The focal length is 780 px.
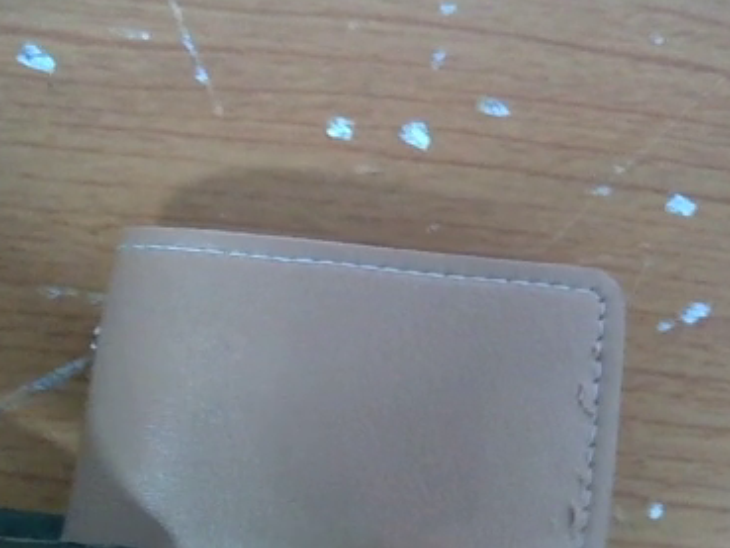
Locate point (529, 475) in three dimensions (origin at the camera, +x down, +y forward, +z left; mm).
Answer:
(28, 105, -23)

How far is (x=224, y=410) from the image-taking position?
106 mm

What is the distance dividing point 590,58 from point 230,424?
3.29 inches

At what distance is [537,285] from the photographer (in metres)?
0.108

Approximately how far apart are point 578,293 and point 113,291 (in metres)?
0.066

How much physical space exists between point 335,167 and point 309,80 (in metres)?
0.015

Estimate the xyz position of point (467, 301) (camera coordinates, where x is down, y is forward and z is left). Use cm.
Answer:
(0.4, 10.8, -1.4)

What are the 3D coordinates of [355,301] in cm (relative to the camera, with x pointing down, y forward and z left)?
(0.4, 10.8, 0.1)

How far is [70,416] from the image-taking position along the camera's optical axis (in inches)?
4.86

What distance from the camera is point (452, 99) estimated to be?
0.130 meters

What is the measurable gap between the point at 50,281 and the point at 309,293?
0.155 ft

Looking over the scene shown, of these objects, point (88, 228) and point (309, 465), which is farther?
point (88, 228)

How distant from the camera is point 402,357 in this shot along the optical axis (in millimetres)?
107

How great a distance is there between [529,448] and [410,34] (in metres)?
0.071

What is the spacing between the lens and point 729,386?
12.3cm

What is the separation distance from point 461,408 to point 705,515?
0.158ft

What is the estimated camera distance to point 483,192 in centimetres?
12.8

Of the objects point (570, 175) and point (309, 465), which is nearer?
point (309, 465)

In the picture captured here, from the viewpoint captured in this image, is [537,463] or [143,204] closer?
[537,463]

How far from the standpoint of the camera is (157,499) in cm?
10.4

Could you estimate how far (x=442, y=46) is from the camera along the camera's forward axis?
0.131m
